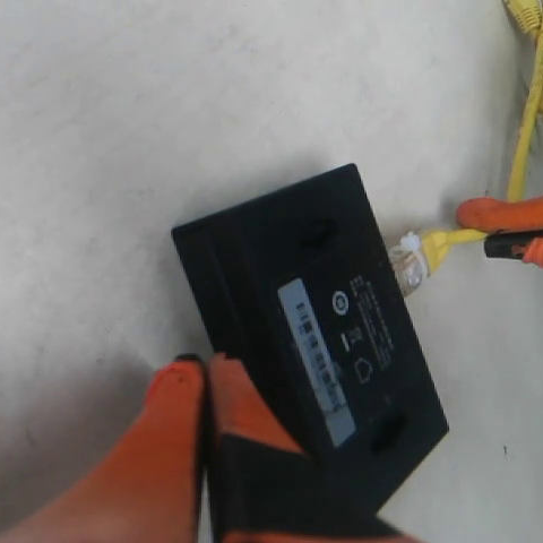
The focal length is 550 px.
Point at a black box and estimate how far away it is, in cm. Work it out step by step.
Location: (289, 270)
Edge pixels: (262, 197), (376, 509)
Apparent size = sqrt((376 - 262)^2 + (509 - 197)^2) = 332 px
True size ≈ 7.9 cm
Distance = focal length * true size / apparent size = 550 * 7.9 / 332 = 13.1 cm
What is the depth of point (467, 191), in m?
0.238
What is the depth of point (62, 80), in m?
0.128
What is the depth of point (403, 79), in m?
0.221
